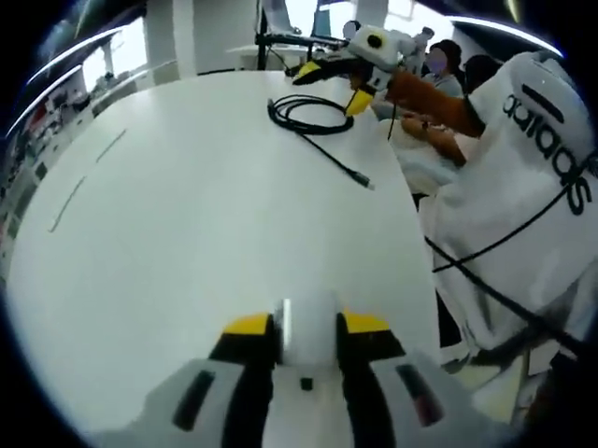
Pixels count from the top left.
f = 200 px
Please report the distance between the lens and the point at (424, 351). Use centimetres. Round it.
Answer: roughly 11 centimetres
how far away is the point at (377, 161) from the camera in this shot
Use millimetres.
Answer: roughly 247 millimetres
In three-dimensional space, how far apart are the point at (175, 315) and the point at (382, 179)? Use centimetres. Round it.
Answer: roughly 26 centimetres
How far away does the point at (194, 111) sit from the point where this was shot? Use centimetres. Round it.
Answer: roughly 31 centimetres
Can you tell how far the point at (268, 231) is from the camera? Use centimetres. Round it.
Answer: roughly 17 centimetres
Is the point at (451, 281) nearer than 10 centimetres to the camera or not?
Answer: no
